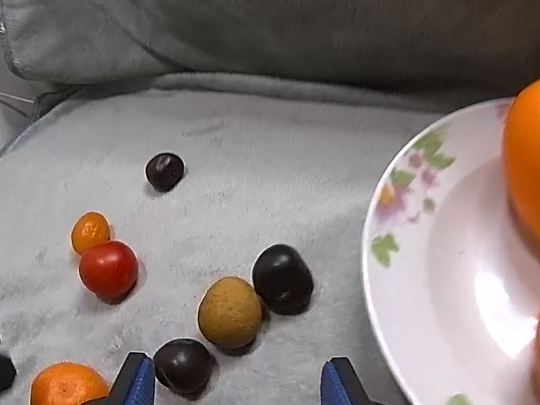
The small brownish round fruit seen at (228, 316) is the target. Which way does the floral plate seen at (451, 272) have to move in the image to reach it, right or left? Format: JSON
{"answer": "left"}
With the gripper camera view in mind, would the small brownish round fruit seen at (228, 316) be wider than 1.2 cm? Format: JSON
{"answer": true}
